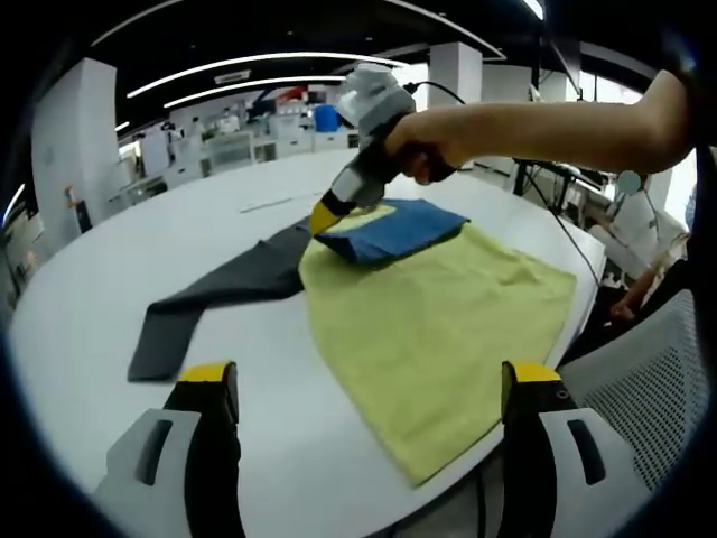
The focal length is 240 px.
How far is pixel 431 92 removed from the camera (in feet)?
12.20

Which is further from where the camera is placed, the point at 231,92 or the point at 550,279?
the point at 231,92

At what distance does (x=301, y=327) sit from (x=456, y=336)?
0.16 metres

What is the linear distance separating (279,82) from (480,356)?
24.539ft

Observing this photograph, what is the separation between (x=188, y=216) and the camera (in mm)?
476

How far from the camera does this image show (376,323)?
235 millimetres

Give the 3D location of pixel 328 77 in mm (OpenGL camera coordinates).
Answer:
(-1146, 5399, -5302)

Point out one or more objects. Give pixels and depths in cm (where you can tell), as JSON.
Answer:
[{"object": "white table", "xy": [90, 280]}, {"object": "blue sleeve", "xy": [392, 230], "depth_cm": 38.4}, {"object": "dark sleeve", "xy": [213, 297], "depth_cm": 24.6}, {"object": "garment", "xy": [437, 325], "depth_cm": 23.3}]

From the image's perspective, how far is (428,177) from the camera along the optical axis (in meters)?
0.22

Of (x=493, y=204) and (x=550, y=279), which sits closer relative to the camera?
(x=550, y=279)

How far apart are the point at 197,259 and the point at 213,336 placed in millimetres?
187

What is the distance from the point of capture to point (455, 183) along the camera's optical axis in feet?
2.18

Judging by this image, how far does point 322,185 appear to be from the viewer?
2.001 feet

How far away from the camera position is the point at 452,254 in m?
0.34

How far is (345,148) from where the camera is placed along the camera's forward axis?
243.1 centimetres

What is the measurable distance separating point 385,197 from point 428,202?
0.10 meters

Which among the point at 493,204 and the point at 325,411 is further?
the point at 493,204

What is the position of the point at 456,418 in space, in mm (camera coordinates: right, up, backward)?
(70, -124, -151)
